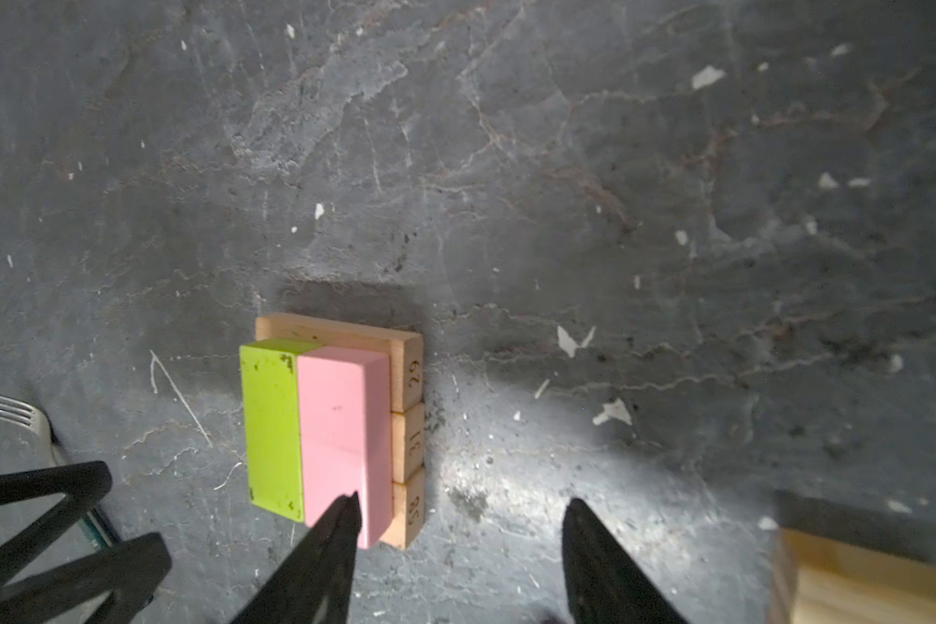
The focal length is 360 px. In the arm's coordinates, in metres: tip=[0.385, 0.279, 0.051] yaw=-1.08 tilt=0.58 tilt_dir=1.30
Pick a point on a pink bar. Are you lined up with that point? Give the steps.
Pink bar: at (345, 431)
Going straight down, the gripper lands at: (502, 450)
Gap right in the picture ≈ -0.045 m
Gap up in the picture ≈ 0.009 m
Picture right, in the arm's axes = (cos(yaw), sin(yaw)) = (cos(-1.08), sin(-1.08)) = (0.471, -0.882)
Picture up, in the arm's axes = (-sin(yaw), cos(yaw)) = (0.882, 0.471)
Move = gap right × picture right + gap up × picture up = -0.045 × (0.471, -0.882) + 0.009 × (0.882, 0.471) = (-0.013, 0.044) m
Goal = tip + move = (0.385, 0.279) + (-0.013, 0.044) = (0.372, 0.323) m
Length of the move = √((-0.013)² + 0.044²) = 0.046 m
Lined up (within 0.02 m)? 0.046 ≥ 0.02, so no
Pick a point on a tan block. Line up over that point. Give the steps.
Tan block: at (870, 588)
Going straight down, the gripper lands at: (502, 450)
Gap right in the picture ≈ 0.091 m
Gap up in the picture ≈ -0.006 m
Picture right, in the arm's axes = (cos(yaw), sin(yaw)) = (cos(-1.08), sin(-1.08)) = (0.471, -0.882)
Picture up, in the arm's axes = (-sin(yaw), cos(yaw)) = (0.882, 0.471)
Move = gap right × picture right + gap up × picture up = 0.091 × (0.471, -0.882) + (-0.006) × (0.882, 0.471) = (0.038, -0.083) m
Goal = tip + move = (0.385, 0.279) + (0.038, -0.083) = (0.423, 0.196) m
Length of the move = √(0.038² + (-0.083)²) = 0.091 m
Already lined up (within 0.02 m)? 0.091 ≥ 0.02, so no
